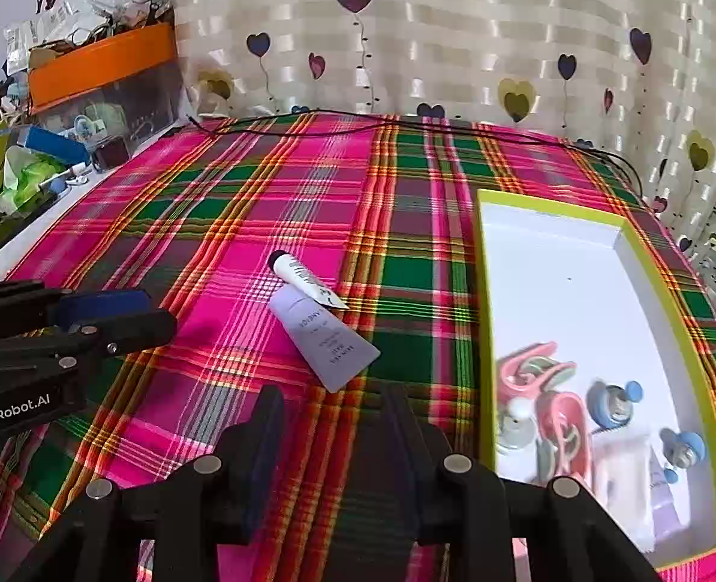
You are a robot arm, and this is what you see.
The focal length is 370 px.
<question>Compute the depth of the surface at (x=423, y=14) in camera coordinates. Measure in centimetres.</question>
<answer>Somewhere near 43 centimetres.</answer>
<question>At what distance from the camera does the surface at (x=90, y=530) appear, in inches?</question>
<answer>The depth is 2 inches.</answer>
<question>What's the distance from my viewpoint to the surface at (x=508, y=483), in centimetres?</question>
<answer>Looks like 7 centimetres.</answer>
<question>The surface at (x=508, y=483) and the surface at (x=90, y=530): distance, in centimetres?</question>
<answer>Somewhere around 9 centimetres.</answer>
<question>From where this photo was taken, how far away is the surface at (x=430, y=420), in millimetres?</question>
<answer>The camera is 184 millimetres from the surface at (x=430, y=420).</answer>
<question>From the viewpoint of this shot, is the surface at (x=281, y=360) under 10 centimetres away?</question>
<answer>Nope</answer>
